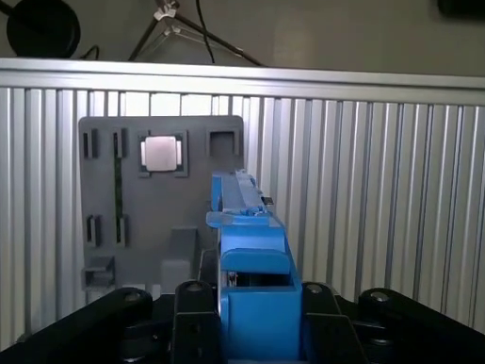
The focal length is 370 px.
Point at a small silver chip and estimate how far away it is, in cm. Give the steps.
Location: (160, 154)
Edge pixels: (140, 154), (183, 154)
Span in the image = 183 − 140 = 43 px
Physical span ≈ 5.1 cm
Depth = focal length × physical span / span in the image = 370 × 5.1 / 43 = 43.9 cm
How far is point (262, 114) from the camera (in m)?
0.474
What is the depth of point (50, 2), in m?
1.231
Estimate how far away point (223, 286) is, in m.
0.107
